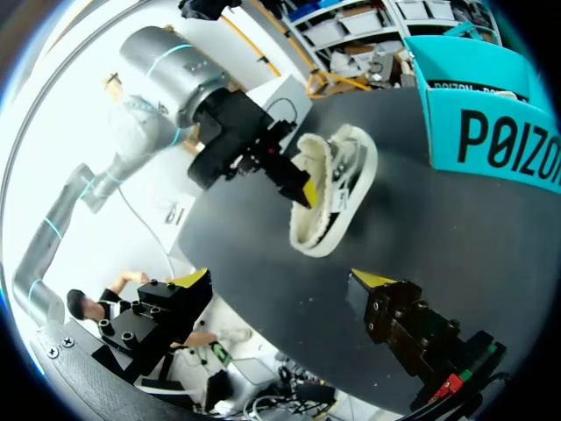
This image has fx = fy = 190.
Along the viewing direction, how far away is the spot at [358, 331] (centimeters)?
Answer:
20.1 cm
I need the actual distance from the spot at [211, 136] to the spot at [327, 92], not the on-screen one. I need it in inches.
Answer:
90.3 in
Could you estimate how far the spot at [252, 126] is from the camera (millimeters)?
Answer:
183 mm
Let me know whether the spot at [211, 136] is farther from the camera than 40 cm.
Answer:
no
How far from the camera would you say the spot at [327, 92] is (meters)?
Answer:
1.921 m
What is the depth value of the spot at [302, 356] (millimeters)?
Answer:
223 mm
